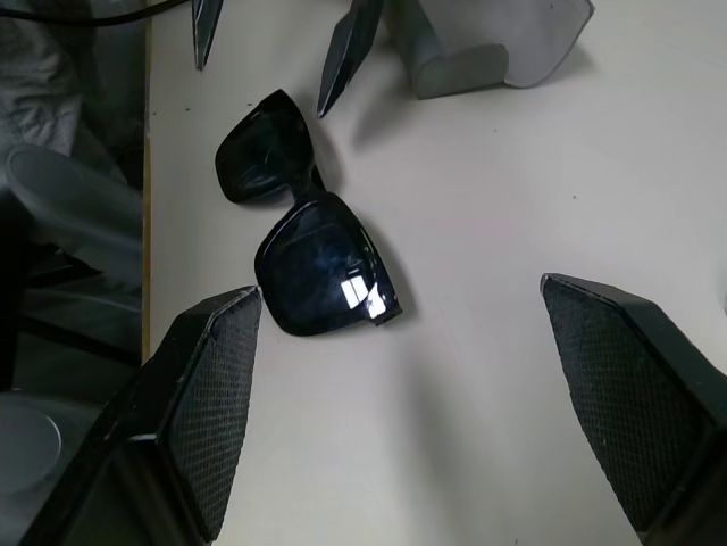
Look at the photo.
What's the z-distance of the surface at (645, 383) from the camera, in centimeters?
6.6 cm
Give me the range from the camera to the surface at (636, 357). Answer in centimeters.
6.8 cm
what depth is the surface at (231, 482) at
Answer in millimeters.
76 mm
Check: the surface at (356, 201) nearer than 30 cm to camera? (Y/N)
Y
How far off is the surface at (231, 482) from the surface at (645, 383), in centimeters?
6.8 cm
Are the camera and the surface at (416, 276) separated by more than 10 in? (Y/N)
N
